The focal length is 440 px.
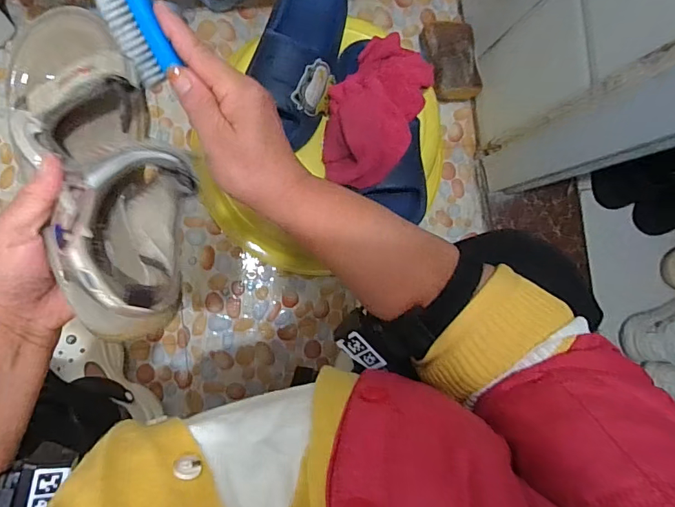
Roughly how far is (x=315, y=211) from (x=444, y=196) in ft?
1.94

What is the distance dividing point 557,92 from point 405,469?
0.59 metres

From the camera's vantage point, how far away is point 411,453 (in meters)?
0.21

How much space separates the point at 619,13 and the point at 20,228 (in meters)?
0.63

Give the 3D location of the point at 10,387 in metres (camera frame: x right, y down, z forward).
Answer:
(-0.222, 0.090, 0.278)

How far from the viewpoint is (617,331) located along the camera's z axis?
0.88 meters

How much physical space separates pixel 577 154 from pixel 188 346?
2.205 feet

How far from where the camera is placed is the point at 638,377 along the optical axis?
27.8 cm

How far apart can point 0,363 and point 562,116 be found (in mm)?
689

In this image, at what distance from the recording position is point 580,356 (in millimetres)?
287

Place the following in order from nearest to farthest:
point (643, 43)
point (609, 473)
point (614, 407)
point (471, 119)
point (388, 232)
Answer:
1. point (609, 473)
2. point (614, 407)
3. point (388, 232)
4. point (643, 43)
5. point (471, 119)

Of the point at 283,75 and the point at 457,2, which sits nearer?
the point at 283,75

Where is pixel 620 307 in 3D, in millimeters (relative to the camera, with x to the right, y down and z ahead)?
(529, 102, 875)

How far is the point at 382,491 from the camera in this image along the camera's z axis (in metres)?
0.20

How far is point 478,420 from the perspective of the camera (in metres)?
0.26

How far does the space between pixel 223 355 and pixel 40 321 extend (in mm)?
502

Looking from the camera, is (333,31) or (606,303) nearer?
(333,31)

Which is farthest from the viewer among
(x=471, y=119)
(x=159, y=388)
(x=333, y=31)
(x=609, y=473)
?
(x=471, y=119)

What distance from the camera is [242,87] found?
0.29 meters

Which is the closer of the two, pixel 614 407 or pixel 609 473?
pixel 609 473

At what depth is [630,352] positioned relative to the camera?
0.87 m

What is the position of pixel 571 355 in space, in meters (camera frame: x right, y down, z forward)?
(0.144, 0.064, 0.286)

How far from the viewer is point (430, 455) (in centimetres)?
21.3
